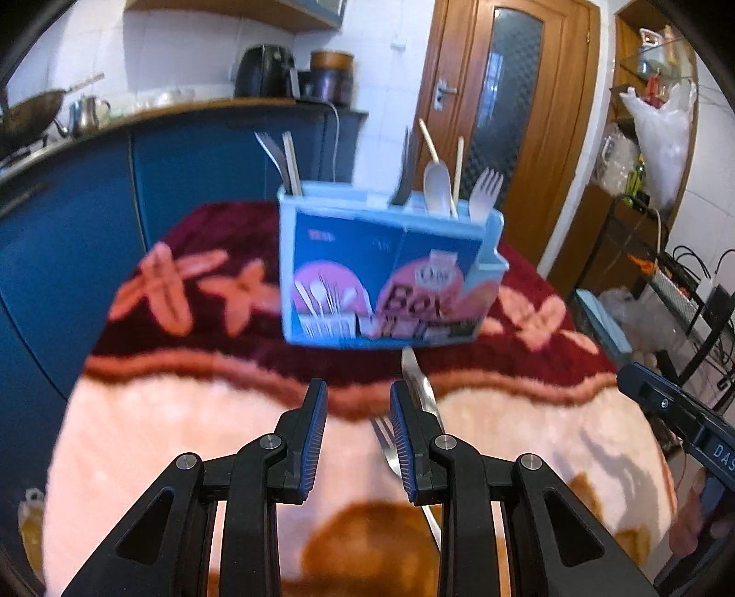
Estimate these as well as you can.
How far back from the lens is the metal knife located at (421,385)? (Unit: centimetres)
20.2
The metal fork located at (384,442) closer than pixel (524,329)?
yes
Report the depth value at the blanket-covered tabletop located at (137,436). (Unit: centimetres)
13.5
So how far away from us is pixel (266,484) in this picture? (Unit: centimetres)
6.0
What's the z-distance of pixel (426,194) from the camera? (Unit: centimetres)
21.9
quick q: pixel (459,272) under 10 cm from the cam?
no
